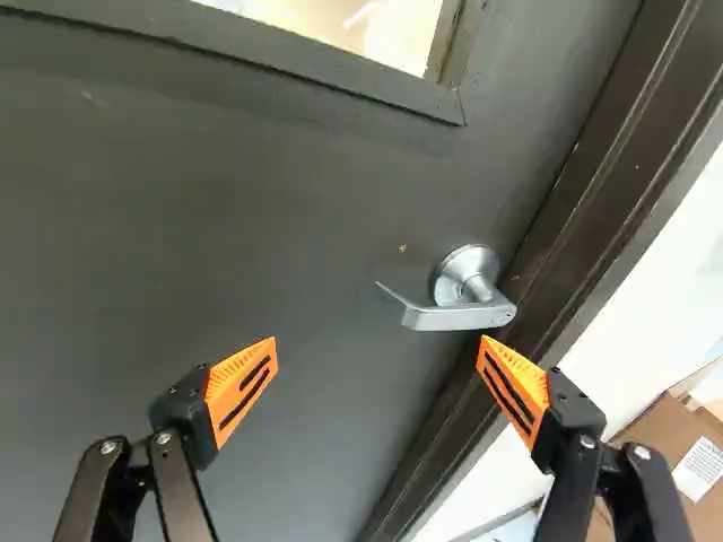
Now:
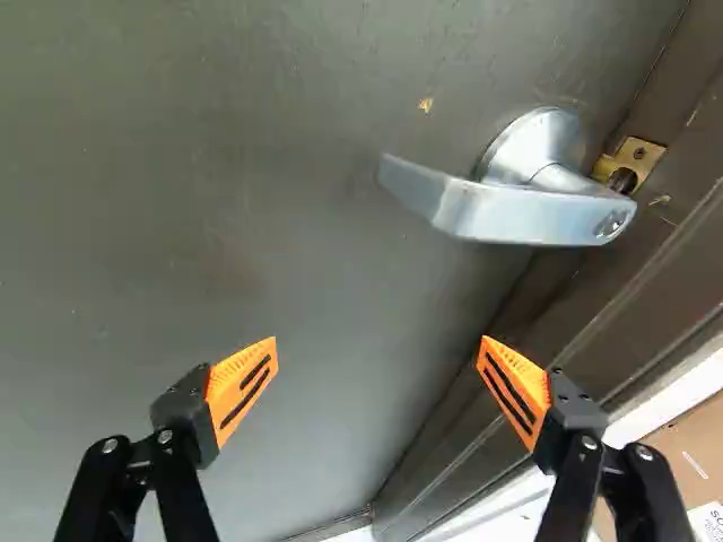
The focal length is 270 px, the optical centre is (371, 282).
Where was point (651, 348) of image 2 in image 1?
hidden
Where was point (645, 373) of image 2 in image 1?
hidden
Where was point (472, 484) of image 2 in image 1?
[436, 476]
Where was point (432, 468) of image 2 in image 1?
[406, 469]
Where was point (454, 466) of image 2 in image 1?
[423, 464]
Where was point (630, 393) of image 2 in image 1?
hidden
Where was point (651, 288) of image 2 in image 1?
[518, 324]
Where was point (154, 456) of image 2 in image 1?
on the gripper
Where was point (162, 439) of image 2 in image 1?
on the gripper
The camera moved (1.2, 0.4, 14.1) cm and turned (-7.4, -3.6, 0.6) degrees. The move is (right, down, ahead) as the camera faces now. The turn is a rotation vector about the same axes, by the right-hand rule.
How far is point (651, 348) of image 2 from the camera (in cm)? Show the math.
In image 1: hidden, so can't triangulate
Depth by eye ≈ 17.8 cm
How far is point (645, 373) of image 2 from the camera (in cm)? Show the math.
In image 1: hidden, so can't triangulate
Depth by eye ≈ 18.4 cm
